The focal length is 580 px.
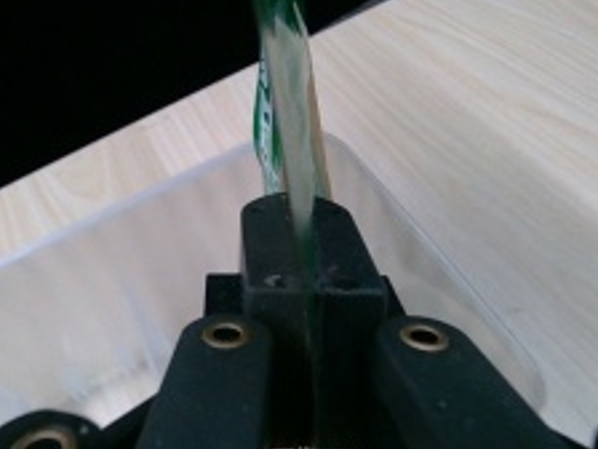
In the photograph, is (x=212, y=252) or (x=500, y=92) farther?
(x=500, y=92)

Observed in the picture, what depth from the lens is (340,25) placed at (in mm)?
405

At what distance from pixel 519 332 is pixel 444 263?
0.100 m

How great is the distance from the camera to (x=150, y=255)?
0.755ft

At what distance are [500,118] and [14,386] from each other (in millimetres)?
284

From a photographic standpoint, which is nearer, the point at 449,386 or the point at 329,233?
the point at 449,386

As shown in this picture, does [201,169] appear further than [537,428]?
Yes

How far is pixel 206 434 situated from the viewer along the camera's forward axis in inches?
2.21

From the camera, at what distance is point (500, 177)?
1.025 ft

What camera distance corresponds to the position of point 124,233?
0.712 feet

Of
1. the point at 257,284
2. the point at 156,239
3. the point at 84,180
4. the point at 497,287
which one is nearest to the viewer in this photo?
the point at 257,284

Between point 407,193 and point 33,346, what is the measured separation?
197mm

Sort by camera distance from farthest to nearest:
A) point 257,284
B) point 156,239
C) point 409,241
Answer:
point 156,239 > point 409,241 > point 257,284

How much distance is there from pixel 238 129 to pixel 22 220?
14.3cm

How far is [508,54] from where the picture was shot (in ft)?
1.202

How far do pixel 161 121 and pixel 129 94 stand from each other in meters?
0.475

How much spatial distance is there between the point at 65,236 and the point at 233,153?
0.070 metres

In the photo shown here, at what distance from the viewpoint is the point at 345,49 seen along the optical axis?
0.389 m

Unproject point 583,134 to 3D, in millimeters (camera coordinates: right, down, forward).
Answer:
(149, -48, 323)

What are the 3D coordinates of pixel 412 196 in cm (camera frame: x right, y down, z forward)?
(5.8, -1.5, 31.3)

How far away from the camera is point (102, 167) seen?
0.354m

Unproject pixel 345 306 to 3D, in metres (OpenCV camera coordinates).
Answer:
(0.006, 0.010, 0.077)

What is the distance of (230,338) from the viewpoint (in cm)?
7.3
